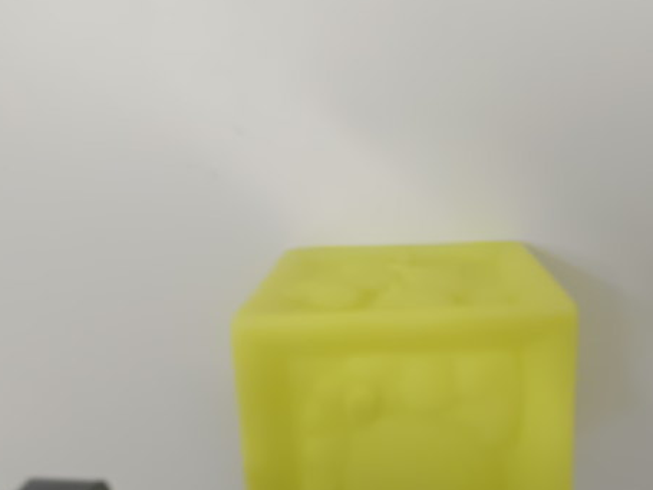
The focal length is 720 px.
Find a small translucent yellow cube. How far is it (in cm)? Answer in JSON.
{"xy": [408, 372], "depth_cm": 11.9}
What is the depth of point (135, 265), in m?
0.16
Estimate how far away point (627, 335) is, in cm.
16.8
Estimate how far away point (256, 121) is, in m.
0.15
